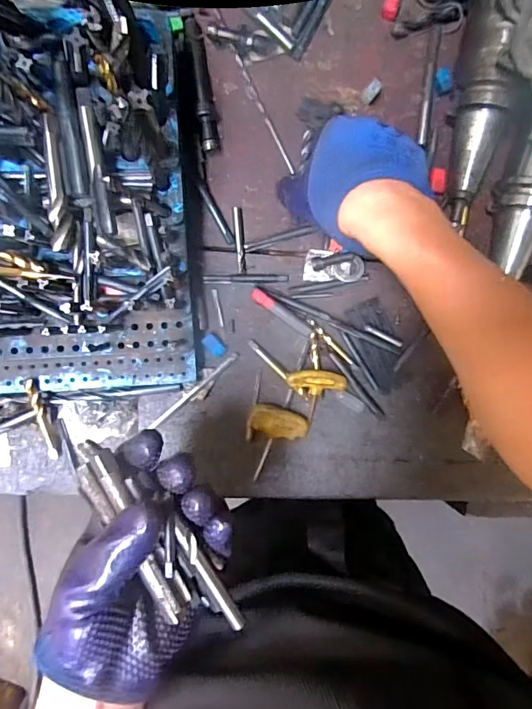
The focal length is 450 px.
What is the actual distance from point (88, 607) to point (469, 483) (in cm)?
37.3

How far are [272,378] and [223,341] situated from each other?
0.060 meters

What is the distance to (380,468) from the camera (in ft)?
1.506

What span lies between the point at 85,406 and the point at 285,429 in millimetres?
188

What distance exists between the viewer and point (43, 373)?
40.5 centimetres

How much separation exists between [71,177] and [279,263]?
0.625 ft

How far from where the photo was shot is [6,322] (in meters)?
0.381

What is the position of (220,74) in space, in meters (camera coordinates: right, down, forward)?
(-0.042, -0.257, 0.415)

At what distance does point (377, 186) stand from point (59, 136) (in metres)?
0.238

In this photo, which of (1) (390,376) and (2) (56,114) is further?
(1) (390,376)

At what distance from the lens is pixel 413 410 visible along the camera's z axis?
45.9 centimetres

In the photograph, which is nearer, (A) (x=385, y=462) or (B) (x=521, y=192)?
(B) (x=521, y=192)

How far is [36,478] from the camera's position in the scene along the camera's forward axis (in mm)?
428

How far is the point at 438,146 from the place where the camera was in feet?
1.442

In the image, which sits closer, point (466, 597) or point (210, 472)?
point (210, 472)

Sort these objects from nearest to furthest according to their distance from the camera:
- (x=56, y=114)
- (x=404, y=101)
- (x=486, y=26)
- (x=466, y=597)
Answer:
(x=56, y=114) < (x=486, y=26) < (x=404, y=101) < (x=466, y=597)

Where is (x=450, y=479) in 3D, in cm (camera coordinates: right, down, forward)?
(18.8, 12.7, 46.2)

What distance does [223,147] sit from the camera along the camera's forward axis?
0.420 m

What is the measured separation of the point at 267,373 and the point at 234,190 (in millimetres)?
177

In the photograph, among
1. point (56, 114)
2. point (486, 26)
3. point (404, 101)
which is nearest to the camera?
point (56, 114)

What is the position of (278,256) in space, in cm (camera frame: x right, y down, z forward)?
(1.2, -9.5, 43.6)

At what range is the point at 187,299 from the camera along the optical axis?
15.72 inches

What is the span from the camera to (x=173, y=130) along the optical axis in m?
0.365
